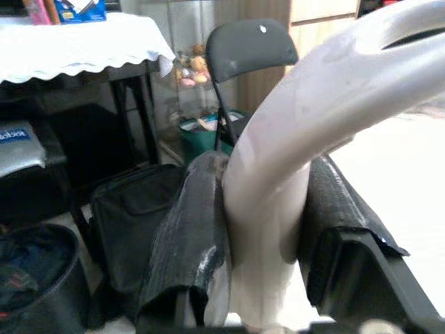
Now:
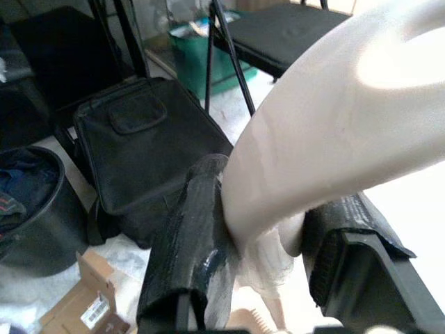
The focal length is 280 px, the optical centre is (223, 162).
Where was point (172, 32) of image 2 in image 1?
[181, 126]
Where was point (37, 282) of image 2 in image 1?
out of view
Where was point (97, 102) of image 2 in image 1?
[114, 184]
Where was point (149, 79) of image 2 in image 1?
[160, 165]
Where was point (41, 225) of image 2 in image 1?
[48, 304]
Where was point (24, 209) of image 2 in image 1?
[36, 286]
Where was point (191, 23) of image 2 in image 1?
[198, 119]
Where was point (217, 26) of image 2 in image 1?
[224, 124]
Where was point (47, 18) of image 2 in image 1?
[80, 115]
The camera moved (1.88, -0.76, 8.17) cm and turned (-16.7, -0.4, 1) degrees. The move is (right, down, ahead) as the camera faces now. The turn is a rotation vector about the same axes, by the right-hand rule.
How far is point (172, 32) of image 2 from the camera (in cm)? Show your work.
Same point in image 1: (181, 126)
Lens distortion: small
Without the rotation = (181, 126) rotated by (16.7, 0.4, -1) degrees = (178, 38)
Parallax in x = 178 - 172 = 6 px, too small to triangulate
Depth ≈ 113.4 cm
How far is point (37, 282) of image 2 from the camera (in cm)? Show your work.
Same point in image 1: out of view, so can't triangulate
Depth ≈ 76.3 cm
